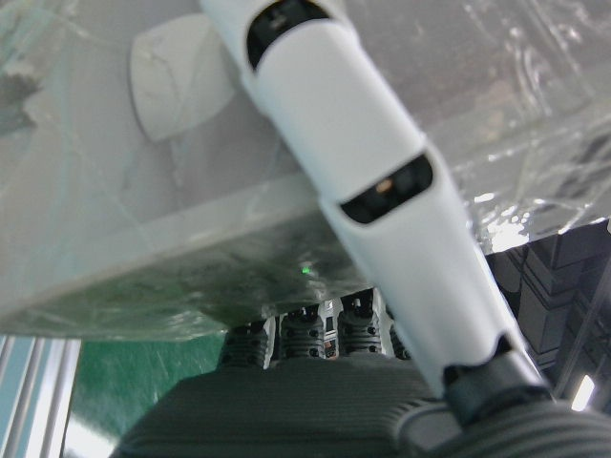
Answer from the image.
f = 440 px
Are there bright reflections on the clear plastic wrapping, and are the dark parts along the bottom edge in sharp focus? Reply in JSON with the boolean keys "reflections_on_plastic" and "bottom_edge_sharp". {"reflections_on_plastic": true, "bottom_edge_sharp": false}
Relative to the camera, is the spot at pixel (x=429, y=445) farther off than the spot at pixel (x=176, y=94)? no
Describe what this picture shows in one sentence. A robotic hand with a white jointed finger and black finger parts is up against a pale, plastic-wrapped package, with a green surface below and dark crate-like shapes to the right.
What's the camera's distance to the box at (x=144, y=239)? 88 mm
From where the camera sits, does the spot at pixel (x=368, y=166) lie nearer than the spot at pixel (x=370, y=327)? yes
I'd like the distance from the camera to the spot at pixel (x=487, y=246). 131 mm
